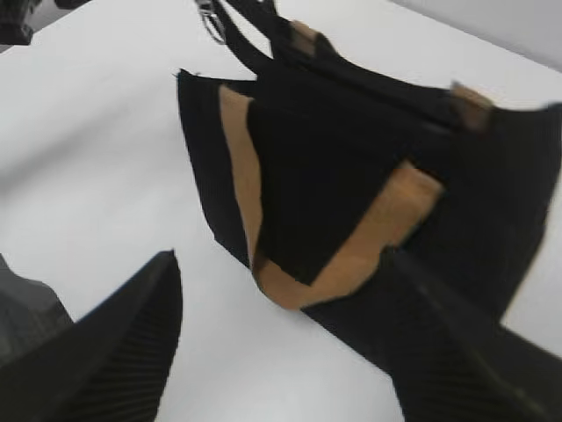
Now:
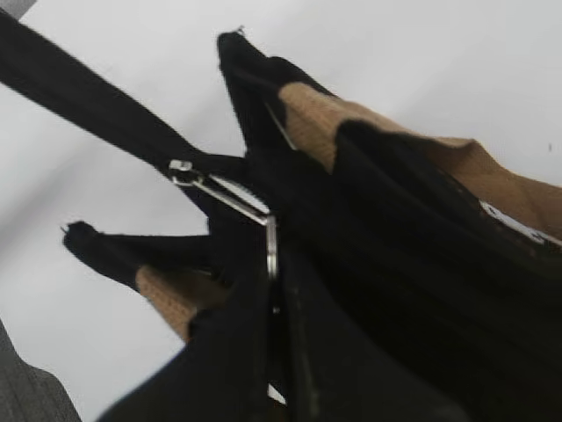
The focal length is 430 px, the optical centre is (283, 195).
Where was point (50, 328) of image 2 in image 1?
[52, 242]
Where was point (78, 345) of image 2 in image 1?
[78, 254]
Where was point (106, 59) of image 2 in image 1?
[129, 62]
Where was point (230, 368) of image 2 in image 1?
on the gripper
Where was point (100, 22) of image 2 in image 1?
[126, 39]
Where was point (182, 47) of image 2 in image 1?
[193, 61]
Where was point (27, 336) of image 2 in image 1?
[27, 249]
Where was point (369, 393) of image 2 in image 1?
on the gripper
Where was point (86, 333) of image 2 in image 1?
[87, 244]
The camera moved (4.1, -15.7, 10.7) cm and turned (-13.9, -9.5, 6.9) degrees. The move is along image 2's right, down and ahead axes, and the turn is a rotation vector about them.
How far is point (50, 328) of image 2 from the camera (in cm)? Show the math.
Match in image 1: (52, 242)
Lens distortion: small
Corrected for the turn = (52, 242) rotated by (13.9, 9.5, -6.9) degrees = (138, 159)
Disparity in y = 159 - 328 = -169 px
Pixels from centre = 159 - 195 = -36 px
Depth = (focal length · move down - pixels from centre · move ahead) / disparity = (430 · (-15.7) - (-36) · 10.7) / (-169) = (-6751 - (-385.2)) / (-169) = -6365.8 / (-169) = 37.7 cm
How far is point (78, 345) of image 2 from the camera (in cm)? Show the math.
Match in image 1: (78, 254)
Lens distortion: small
Corrected for the turn = (78, 254) rotated by (13.9, 9.5, -6.9) degrees = (163, 167)
Disparity in y = 167 - 345 = -178 px
Pixels from centre = 167 - 195 = -28 px
Depth = (focal length · move down - pixels from centre · move ahead) / disparity = (430 · (-15.7) - (-28) · 10.7) / (-178) = (-6751 - (-299.6)) / (-178) = -6451.4 / (-178) = 36.2 cm
